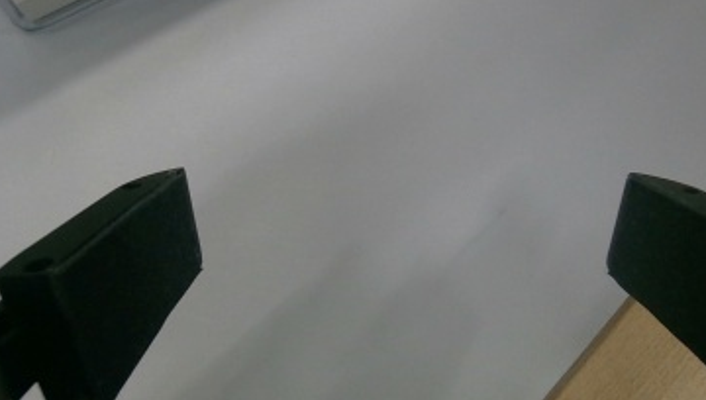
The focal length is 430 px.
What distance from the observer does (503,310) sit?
0.418ft

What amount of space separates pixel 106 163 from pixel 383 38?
0.124 meters

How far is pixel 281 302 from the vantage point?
13.3 centimetres

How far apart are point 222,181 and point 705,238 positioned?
0.139 m

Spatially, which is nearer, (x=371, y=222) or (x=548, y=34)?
(x=371, y=222)

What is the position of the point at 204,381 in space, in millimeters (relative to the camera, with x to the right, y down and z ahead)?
(-42, 52, 124)

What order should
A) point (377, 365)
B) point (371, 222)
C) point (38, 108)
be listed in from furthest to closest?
point (38, 108)
point (371, 222)
point (377, 365)

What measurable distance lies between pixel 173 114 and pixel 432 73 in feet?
0.350

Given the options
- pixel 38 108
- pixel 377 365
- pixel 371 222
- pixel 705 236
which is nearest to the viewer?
pixel 705 236

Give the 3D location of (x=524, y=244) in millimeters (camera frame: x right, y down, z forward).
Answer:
(57, 15, 138)

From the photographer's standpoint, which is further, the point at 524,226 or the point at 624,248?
the point at 524,226

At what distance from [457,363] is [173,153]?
0.125 meters

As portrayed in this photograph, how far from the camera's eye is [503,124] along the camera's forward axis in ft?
0.530

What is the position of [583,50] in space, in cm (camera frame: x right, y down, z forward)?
(10.0, -6.5, 17.7)

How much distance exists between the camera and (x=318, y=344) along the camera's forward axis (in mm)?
126

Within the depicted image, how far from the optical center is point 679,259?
0.243 feet

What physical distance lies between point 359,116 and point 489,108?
51 mm

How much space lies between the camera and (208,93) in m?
0.178

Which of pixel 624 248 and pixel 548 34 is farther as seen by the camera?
pixel 548 34

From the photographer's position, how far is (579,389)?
116 millimetres

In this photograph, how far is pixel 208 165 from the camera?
0.160 m

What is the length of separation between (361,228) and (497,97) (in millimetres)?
79

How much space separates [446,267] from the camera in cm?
13.5
